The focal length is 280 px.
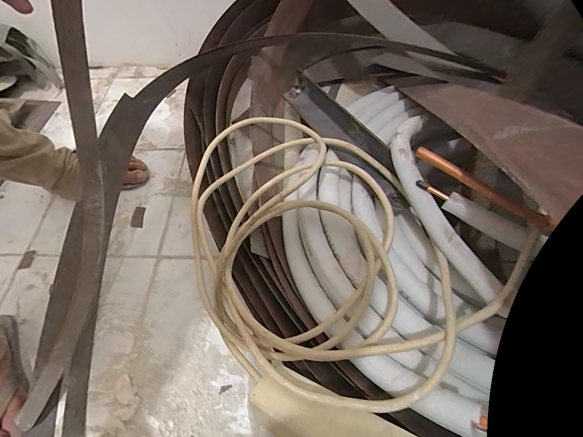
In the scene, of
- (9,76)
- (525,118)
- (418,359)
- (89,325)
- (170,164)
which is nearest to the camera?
(525,118)

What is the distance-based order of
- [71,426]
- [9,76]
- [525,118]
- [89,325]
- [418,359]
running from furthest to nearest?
1. [9,76]
2. [89,325]
3. [71,426]
4. [418,359]
5. [525,118]

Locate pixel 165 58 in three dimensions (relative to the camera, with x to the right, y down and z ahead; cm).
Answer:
(-42.1, -53.5, 94.2)

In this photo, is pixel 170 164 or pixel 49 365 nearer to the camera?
pixel 49 365

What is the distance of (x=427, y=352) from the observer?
0.349 m

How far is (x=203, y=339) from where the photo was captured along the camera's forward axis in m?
0.525

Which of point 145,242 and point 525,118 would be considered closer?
point 525,118

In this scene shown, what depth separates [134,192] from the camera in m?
0.701

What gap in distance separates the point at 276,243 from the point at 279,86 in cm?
37.8

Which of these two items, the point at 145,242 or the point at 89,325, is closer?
the point at 89,325

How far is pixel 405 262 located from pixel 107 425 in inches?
21.86

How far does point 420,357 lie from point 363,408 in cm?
10.6

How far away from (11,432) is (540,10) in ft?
3.912

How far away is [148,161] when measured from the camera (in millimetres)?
739

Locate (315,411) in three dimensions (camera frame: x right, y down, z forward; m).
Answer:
(0.026, 0.206, 0.301)

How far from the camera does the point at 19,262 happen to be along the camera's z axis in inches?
24.55

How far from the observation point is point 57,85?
891mm

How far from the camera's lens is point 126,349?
525 millimetres

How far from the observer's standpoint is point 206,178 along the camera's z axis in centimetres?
51.2

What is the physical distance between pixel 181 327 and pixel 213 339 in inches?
2.67

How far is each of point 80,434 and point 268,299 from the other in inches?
15.26

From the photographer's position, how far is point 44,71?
0.864 metres

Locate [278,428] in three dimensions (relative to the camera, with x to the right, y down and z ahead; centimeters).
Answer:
(-1.4, 22.6, 30.4)
